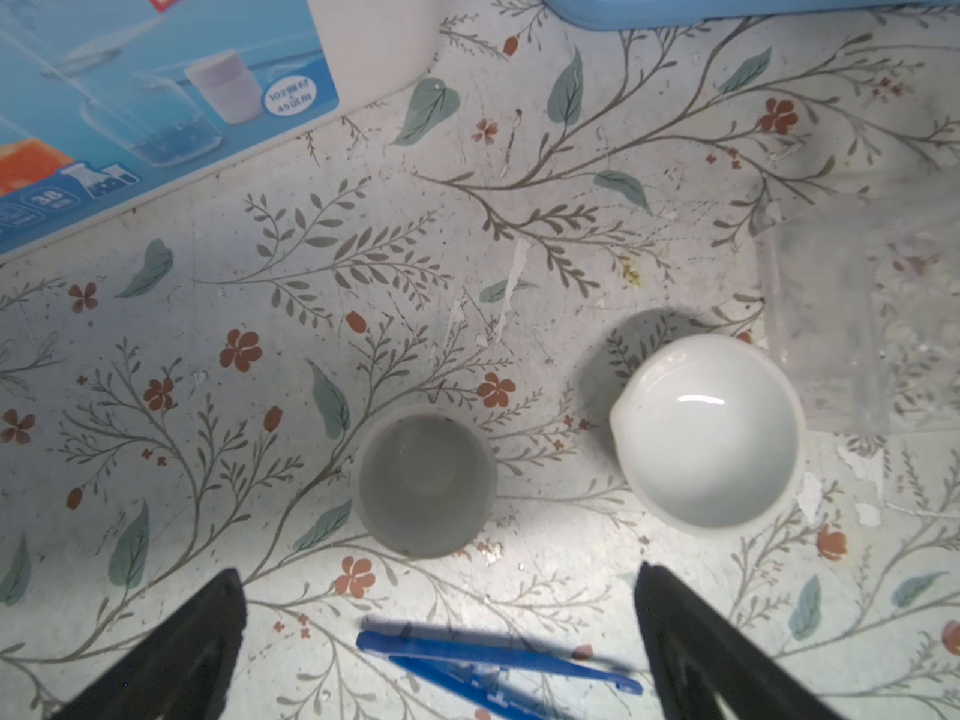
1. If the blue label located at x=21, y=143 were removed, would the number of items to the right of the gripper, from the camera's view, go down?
no
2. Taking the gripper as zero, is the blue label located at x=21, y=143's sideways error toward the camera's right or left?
left
